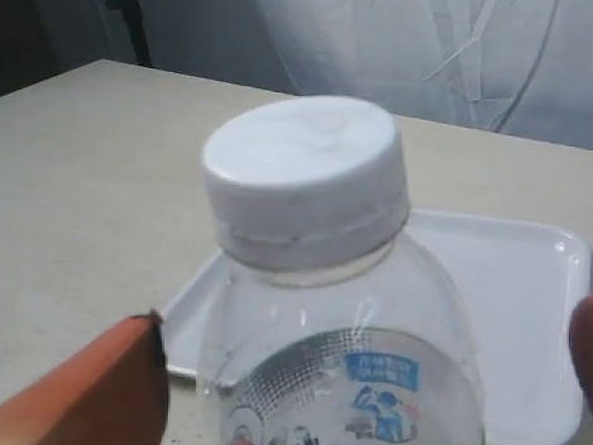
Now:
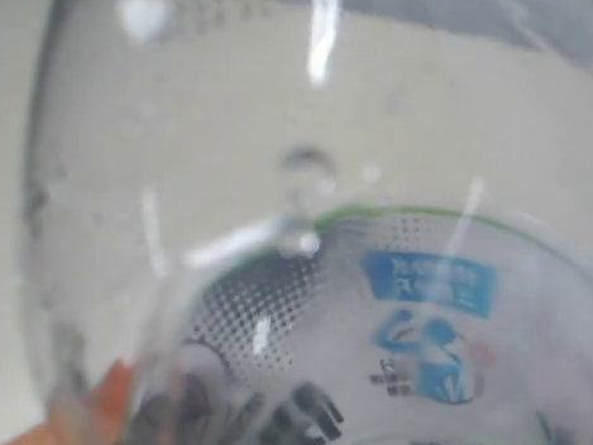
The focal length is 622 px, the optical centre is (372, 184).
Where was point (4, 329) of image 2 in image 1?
[35, 259]
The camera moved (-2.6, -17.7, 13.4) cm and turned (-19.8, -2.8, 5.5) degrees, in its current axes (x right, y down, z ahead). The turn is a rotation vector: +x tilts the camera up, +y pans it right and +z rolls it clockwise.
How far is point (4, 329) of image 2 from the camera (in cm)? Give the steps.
Match in image 1: (35, 259)
Lens distortion: small
With the camera's turn undone = (35, 259) rotated by (19.8, 2.8, -5.5) degrees = (69, 73)
Shift in y = 73 - 329 = -256 px
Pixels from centre = 73 - 184 = -111 px
Depth = (focal length * move down - pixels from centre * move ahead) / shift = (622 * (-17.7) - (-111) * 13.4) / (-256) = (-11009.4 - (-1487.4)) / (-256) = -9522 / (-256) = 37.2 cm
